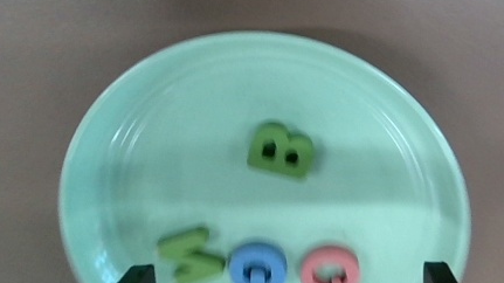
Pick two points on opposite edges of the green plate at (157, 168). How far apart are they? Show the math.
Physical size ≈ 19.8 cm
Edges: (60, 208), (468, 208)
Size in the image = 468 − 60 = 408 px
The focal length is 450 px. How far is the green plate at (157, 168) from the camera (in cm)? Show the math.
Distance from the camera = focal length × physical size ÷ size in the image = 450 × 19.8 ÷ 408 = 21.8 cm
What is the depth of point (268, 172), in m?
0.229
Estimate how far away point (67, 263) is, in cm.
26.3
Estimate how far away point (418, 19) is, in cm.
21.2
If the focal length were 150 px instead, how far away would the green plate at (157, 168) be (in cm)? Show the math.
Distance from the camera = focal length × physical size ÷ size in the image = 150 × 19.8 ÷ 408 = 7.3 cm
